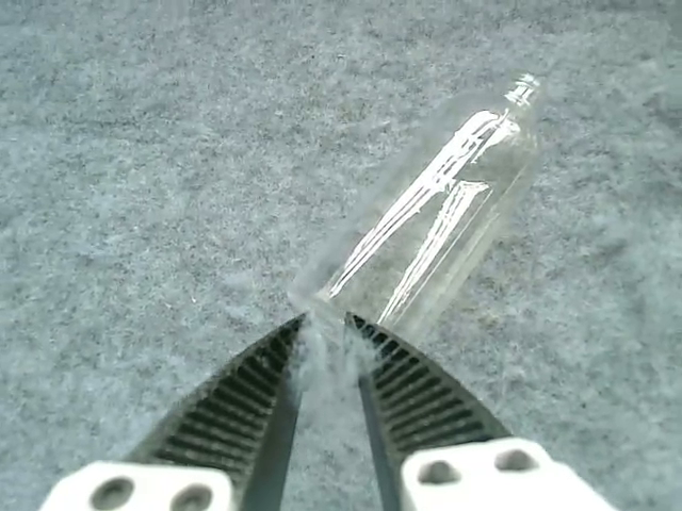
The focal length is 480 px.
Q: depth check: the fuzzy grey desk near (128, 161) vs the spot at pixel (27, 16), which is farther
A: the spot at pixel (27, 16)
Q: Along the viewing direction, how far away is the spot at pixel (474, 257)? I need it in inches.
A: 6.7 in
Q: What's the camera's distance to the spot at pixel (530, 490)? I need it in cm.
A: 7.0 cm
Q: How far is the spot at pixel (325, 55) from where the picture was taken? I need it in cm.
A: 20.9 cm
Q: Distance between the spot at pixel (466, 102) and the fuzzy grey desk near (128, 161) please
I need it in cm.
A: 14.0 cm
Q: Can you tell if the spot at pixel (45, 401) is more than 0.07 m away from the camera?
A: yes
